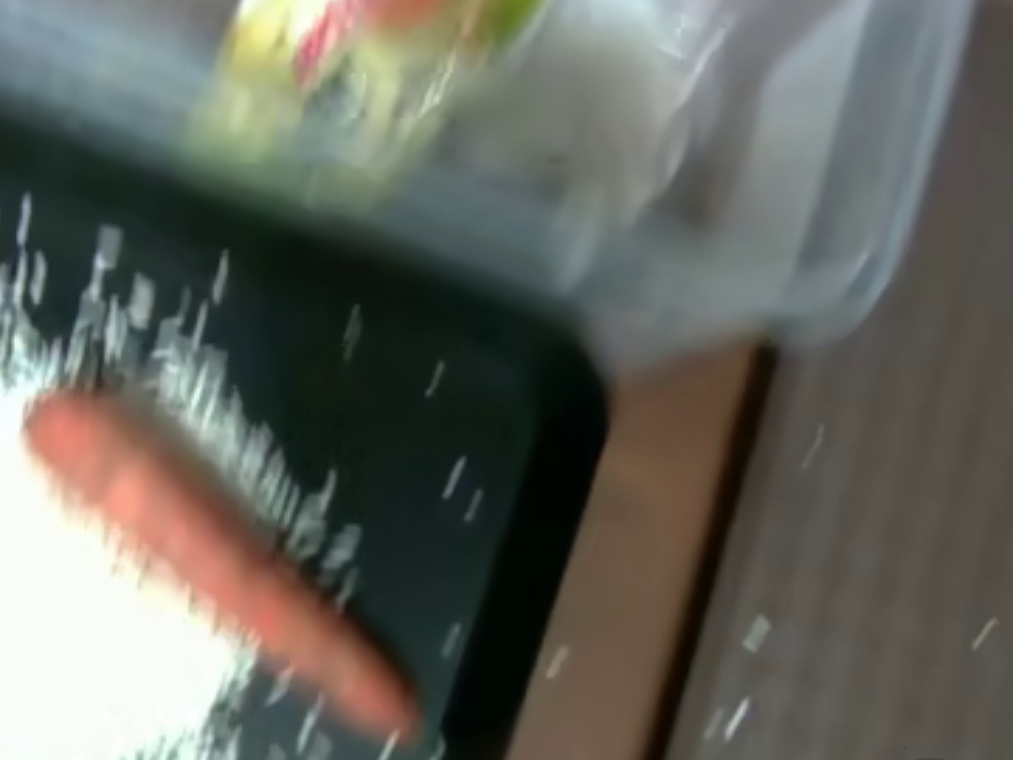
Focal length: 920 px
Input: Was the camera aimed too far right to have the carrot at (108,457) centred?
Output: Yes
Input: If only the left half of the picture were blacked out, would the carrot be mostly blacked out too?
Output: Yes
